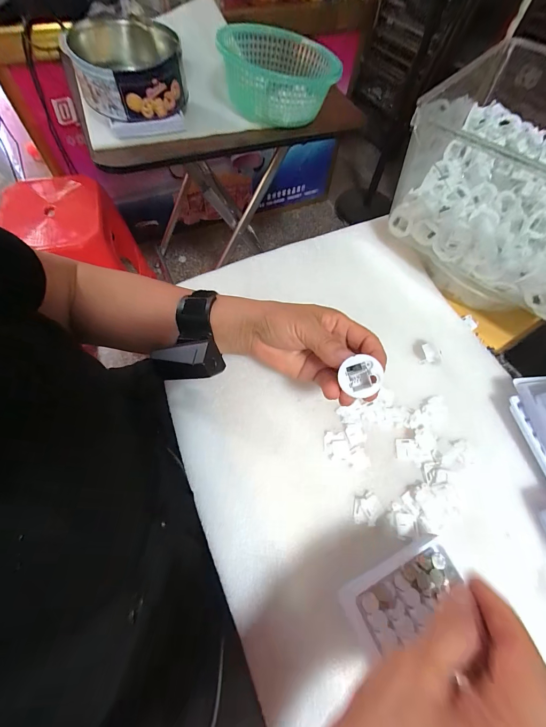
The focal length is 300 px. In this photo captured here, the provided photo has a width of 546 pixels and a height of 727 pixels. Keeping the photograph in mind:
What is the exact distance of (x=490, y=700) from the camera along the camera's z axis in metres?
0.13

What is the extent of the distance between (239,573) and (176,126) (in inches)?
29.35

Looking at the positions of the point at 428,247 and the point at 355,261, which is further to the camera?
the point at 355,261

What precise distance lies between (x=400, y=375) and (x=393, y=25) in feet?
7.14

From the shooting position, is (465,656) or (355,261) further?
(355,261)

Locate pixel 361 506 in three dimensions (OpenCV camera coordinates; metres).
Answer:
(0.080, 0.130, 0.273)

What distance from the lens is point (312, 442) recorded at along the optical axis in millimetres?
300

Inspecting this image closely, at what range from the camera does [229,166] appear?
1280 millimetres

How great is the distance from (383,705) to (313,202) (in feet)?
5.75

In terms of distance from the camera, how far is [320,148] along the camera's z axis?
1.31 m

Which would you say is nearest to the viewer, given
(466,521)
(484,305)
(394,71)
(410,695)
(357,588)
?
(410,695)

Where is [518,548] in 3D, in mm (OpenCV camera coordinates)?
(220, 166, 270)

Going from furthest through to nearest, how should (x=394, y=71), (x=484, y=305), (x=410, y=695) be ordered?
(x=394, y=71) → (x=484, y=305) → (x=410, y=695)

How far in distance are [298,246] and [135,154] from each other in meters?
0.49

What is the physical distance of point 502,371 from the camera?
35.8 cm

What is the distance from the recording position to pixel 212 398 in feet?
1.05

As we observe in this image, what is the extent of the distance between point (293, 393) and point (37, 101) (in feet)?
3.89

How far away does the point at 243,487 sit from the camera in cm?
28.3

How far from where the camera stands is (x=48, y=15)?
765 mm

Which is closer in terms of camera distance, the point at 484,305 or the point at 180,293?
the point at 180,293

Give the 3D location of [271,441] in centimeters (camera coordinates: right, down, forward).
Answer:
(-0.1, 7.8, 30.0)

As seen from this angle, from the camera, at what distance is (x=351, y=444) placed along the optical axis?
0.986 feet

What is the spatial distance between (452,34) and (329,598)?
2086 millimetres
